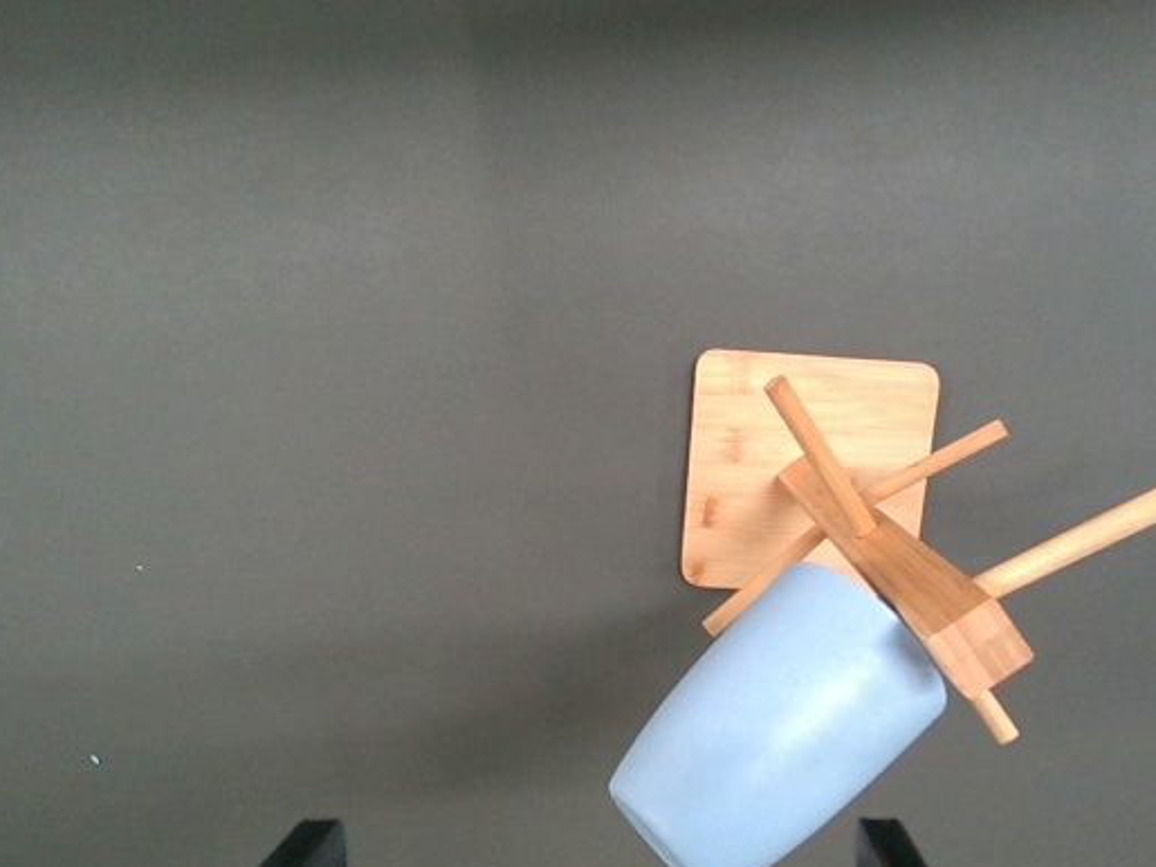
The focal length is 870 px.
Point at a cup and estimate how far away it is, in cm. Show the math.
Pixel: (806, 697)
Edge pixels: (655, 851), (891, 614)
Apparent size = √((891 - 655)² + (851 - 614)²) = 334 px
True size ≈ 11.1 cm
Depth = focal length × true size / apparent size = 870 × 11.1 / 334 = 28.9 cm
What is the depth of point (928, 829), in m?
0.658
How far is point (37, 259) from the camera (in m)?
0.569
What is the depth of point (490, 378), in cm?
58.6
